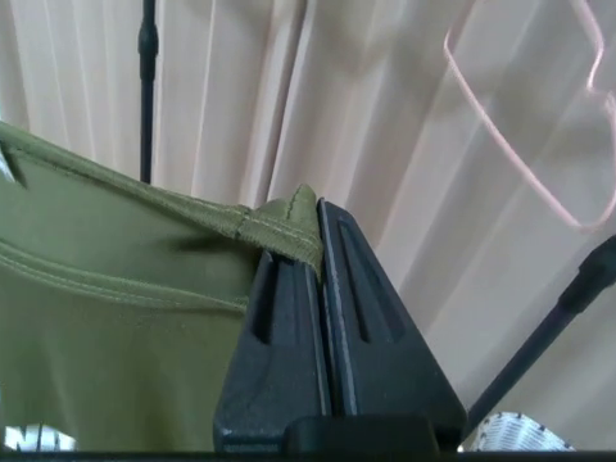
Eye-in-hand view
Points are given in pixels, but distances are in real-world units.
the point at (573, 159) ↔ the point at (44, 32) distance: 125.9 centimeters
the point at (597, 99) ↔ the point at (100, 54) distance: 103.7 centimeters
the point at (203, 112) ↔ the point at (452, 122) distance: 52.0 centimeters
measured depth of the point at (203, 112): 91.7 centimeters
the point at (100, 54) or the point at (573, 159) nearer camera: the point at (573, 159)
